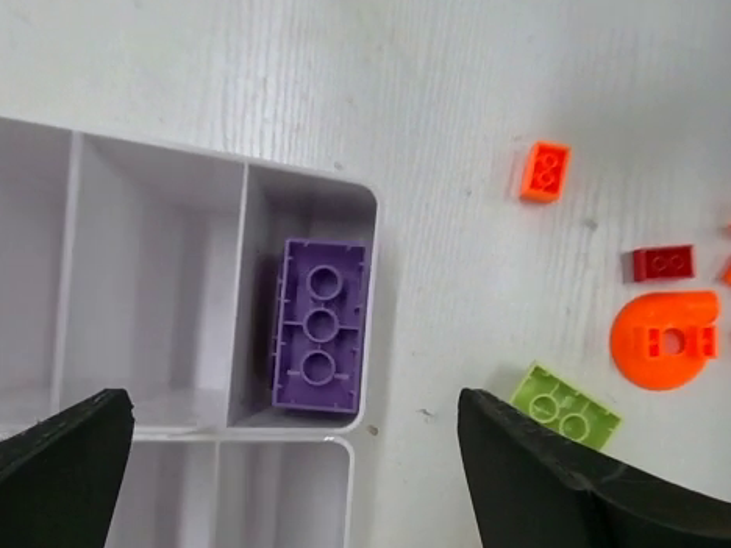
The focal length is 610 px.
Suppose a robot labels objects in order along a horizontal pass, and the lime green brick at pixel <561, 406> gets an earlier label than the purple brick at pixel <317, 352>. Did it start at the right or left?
Right
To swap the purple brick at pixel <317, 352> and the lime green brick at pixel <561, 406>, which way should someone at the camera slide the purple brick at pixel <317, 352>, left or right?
Right
